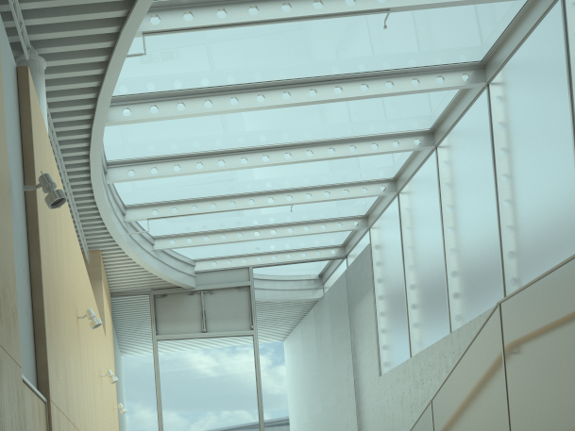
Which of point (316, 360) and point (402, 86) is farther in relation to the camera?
point (316, 360)

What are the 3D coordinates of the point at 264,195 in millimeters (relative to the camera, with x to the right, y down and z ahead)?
(-360, -277, 13289)

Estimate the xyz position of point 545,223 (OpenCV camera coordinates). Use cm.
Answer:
(261, 13, 884)

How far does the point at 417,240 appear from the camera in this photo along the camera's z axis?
12660 mm

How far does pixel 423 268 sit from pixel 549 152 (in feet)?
12.4

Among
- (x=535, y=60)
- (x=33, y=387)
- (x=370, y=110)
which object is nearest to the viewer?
(x=33, y=387)

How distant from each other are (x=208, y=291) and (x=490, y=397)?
1057 centimetres

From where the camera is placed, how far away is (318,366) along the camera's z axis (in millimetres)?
15965

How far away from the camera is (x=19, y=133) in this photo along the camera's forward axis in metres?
5.17

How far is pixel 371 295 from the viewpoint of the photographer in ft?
48.9

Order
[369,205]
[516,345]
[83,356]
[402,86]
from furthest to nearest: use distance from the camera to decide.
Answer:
1. [369,205]
2. [402,86]
3. [83,356]
4. [516,345]

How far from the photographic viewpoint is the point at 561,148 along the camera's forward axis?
28.4 ft

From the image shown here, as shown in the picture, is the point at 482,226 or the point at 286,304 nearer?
the point at 482,226

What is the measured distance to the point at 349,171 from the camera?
513 inches

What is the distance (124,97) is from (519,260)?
4694 millimetres

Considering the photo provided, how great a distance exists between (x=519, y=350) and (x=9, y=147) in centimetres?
352

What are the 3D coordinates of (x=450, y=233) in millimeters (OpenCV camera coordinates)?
(2158, 270, 11372)

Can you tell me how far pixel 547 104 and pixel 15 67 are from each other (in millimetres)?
5598

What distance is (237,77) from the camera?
9701mm

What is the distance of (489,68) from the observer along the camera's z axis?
10403 mm

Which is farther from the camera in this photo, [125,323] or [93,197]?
[125,323]

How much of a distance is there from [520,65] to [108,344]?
23.4ft

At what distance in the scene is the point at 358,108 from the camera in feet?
36.2
